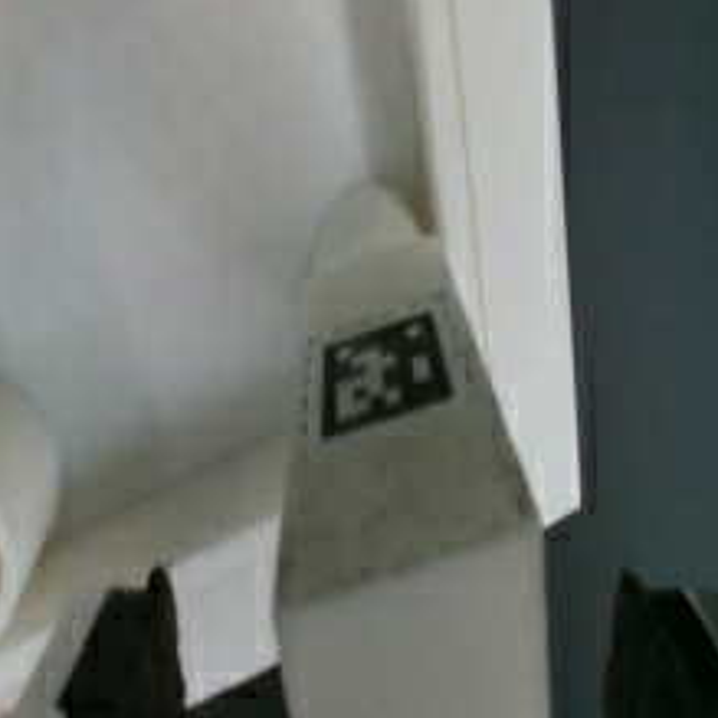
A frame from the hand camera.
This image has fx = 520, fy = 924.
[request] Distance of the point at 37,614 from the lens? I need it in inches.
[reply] 5.8 in
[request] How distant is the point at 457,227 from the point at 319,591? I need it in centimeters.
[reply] 7.9 cm
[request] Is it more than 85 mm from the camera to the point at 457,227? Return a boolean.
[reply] true
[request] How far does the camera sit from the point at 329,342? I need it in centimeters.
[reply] 10.0 cm
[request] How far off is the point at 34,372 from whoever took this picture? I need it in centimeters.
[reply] 15.6 cm
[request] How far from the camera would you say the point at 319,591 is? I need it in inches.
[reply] 2.4 in
